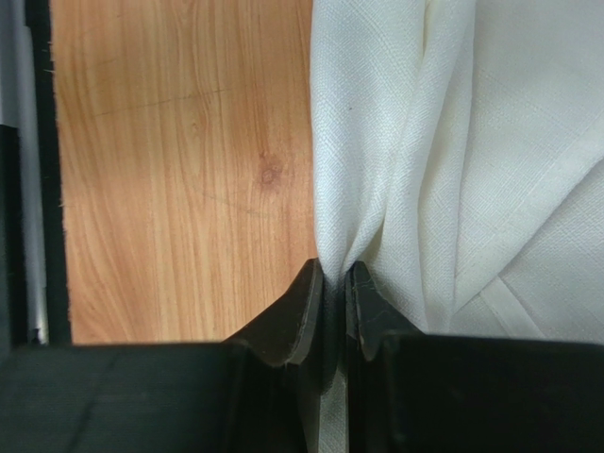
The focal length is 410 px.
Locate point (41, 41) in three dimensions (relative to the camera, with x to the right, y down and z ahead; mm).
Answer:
(-138, -99, 225)

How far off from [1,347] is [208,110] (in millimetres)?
167

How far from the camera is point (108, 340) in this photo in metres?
0.201

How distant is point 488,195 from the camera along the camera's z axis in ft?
0.432

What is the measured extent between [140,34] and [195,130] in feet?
0.193

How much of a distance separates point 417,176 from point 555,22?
67 millimetres

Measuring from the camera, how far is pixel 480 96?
0.432 feet

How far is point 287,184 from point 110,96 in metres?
0.105

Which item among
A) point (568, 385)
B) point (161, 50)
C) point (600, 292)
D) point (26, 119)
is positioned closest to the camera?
point (568, 385)

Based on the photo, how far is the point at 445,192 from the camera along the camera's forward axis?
0.133 metres

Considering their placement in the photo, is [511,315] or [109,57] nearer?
[511,315]

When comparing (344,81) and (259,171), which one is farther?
(259,171)

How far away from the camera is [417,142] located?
0.420 ft

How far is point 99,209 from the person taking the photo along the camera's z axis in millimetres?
205

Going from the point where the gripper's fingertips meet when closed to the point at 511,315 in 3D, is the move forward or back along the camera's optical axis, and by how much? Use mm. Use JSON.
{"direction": "back", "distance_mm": 18}

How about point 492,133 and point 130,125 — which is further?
point 130,125

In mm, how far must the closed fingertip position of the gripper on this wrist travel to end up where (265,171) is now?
53

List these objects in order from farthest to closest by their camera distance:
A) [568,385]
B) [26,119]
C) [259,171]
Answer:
[26,119], [259,171], [568,385]

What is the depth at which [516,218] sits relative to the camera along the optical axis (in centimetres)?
12.8

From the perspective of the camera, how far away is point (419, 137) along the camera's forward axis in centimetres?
12.8

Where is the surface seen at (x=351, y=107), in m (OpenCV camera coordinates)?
(0.017, -0.040, 0.134)

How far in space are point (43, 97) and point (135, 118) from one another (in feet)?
0.216

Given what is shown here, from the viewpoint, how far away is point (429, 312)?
0.440 ft

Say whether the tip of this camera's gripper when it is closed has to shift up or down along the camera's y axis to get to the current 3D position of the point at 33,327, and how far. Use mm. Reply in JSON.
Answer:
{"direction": "down", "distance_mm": 37}

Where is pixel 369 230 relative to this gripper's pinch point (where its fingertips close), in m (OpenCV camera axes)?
(0.012, -0.015, -0.016)

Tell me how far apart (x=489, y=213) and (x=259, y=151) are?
0.095 m

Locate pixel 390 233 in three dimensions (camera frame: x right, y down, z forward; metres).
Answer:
(0.029, 0.002, 0.132)
